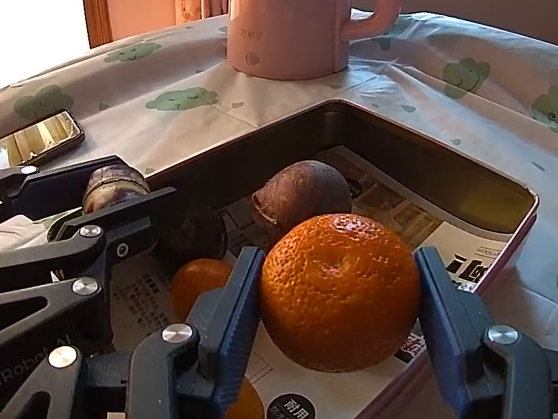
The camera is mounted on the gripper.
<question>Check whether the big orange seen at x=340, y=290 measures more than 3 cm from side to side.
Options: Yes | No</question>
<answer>Yes</answer>
